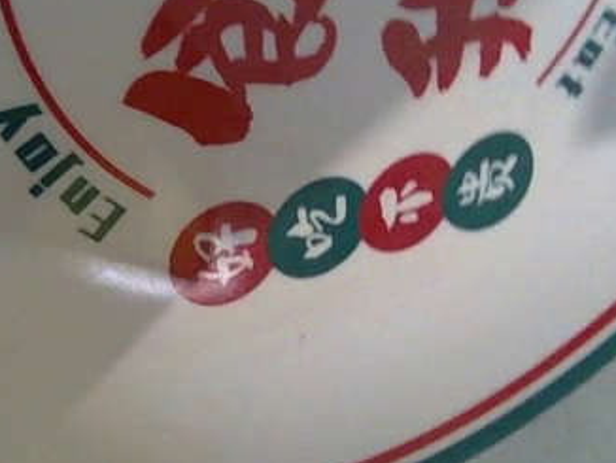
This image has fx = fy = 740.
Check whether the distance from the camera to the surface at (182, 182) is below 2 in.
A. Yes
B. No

B.

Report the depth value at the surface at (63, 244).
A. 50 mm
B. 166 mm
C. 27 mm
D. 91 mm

D.

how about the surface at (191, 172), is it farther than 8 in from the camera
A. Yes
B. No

B.

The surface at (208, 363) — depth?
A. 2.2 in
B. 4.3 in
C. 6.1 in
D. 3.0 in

B.

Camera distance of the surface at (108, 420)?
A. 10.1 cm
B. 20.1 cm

A.

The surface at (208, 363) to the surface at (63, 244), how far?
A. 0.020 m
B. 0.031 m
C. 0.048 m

B.

